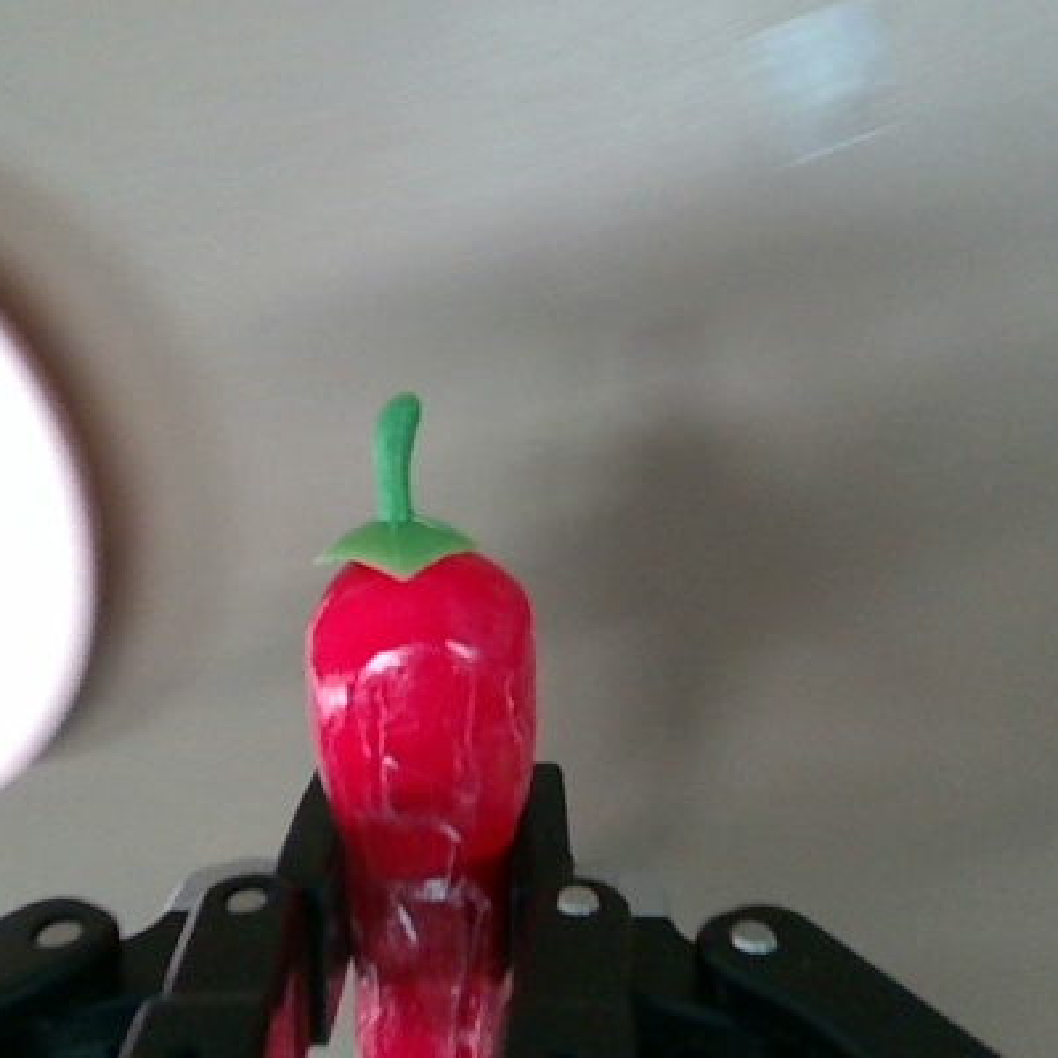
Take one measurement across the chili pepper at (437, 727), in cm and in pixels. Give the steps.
Real size ≈ 2.8 cm
Edges: (311, 727), (534, 727)
Size in the image = 534 - 311 = 223 px
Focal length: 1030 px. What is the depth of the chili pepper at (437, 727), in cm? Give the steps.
Distance from the camera = focal length · real size / size in the image = 1030 · 2.8 / 223 = 12.9 cm
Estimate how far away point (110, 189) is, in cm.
26.7
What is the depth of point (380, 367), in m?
0.27
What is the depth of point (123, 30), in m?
0.25
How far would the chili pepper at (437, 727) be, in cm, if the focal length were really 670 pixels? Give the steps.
Distance from the camera = focal length · real size / size in the image = 670 · 2.8 / 223 = 8.4 cm
